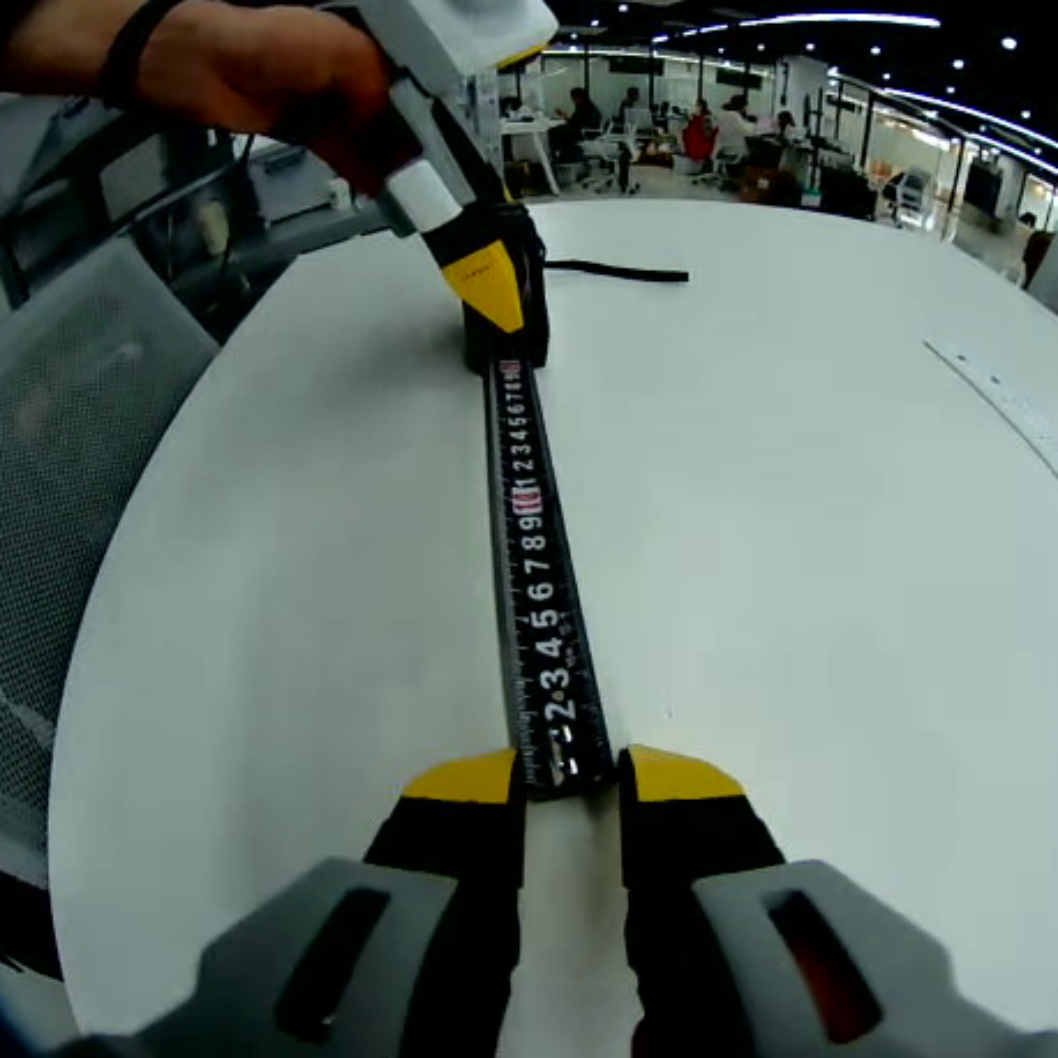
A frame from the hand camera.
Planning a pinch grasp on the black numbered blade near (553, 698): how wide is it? Approximately 2.4 cm.
